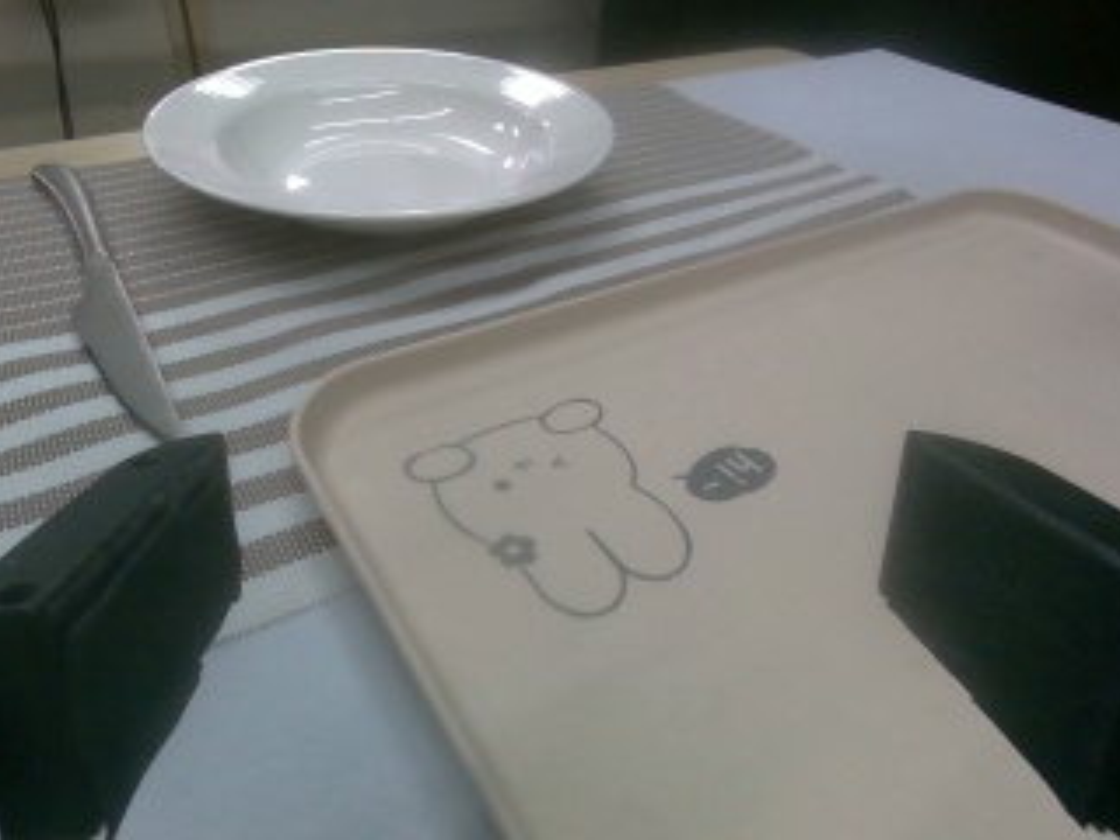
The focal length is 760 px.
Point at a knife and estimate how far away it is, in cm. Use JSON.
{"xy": [106, 323], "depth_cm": 26.9}
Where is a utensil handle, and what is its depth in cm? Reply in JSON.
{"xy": [57, 176], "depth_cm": 35.2}
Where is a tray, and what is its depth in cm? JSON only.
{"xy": [603, 470], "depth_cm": 22.4}
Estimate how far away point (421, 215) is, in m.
0.273
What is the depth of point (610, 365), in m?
0.262
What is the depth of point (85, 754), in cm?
6.3
